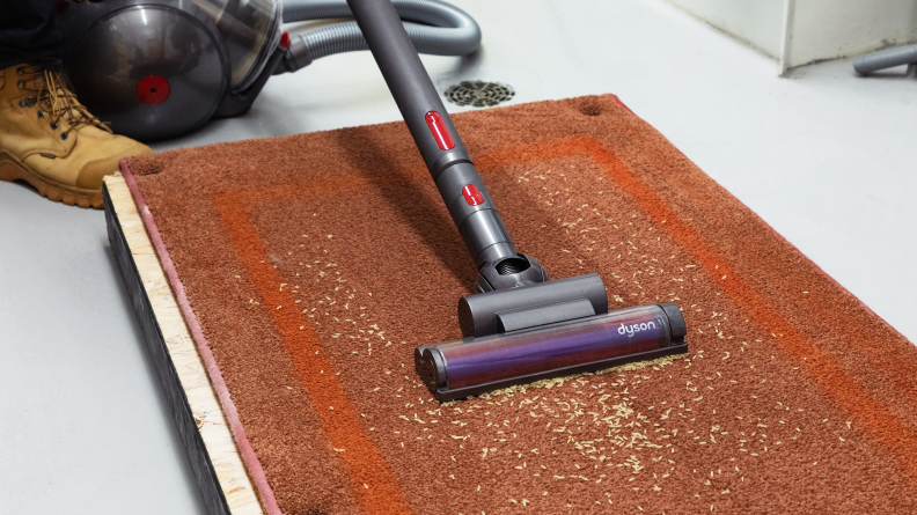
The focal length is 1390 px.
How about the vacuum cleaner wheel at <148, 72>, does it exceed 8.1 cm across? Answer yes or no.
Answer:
Yes
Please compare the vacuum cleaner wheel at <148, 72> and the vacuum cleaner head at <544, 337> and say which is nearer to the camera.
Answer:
The vacuum cleaner head
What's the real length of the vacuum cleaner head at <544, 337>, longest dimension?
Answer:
24 cm
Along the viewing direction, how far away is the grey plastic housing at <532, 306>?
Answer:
127 cm
